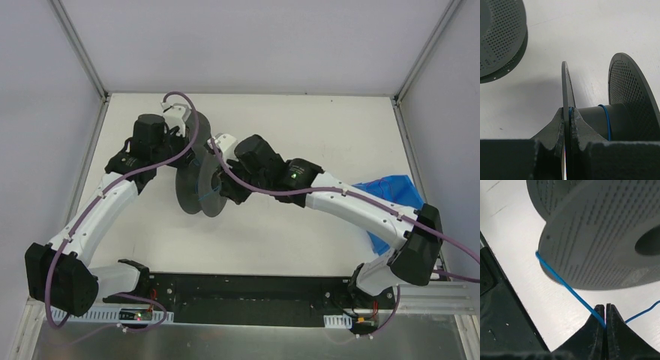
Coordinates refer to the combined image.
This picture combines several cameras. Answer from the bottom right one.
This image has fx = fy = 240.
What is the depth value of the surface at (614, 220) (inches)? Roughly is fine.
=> Approx. 5 inches
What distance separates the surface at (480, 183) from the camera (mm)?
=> Approx. 434 millimeters
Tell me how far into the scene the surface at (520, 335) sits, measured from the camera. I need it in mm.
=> Approx. 394 millimeters
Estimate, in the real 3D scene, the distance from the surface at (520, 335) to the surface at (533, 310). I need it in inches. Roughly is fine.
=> Approx. 2 inches
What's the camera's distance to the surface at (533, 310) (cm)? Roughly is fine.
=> Approx. 39 centimeters
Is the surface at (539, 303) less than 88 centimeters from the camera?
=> Yep
